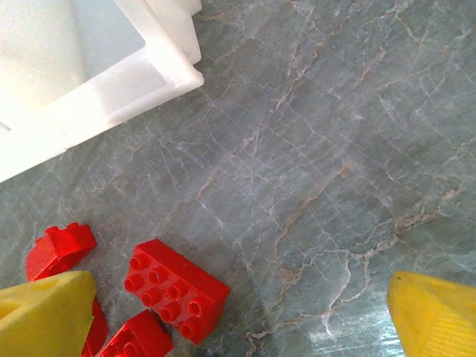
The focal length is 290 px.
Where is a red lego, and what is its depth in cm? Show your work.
Position in the image: (187, 297)
Edge pixels: (130, 260), (218, 320)
Apparent span = sqrt((218 - 130)^2 + (320 - 260)^2) = 107 px
Physical span ≈ 6.6 cm
Distance from the camera = focal length * physical span / apparent span = 290 * 6.6 / 107 = 17.9 cm
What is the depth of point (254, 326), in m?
0.169
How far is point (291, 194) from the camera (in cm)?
15.5
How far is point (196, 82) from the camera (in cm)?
14.5
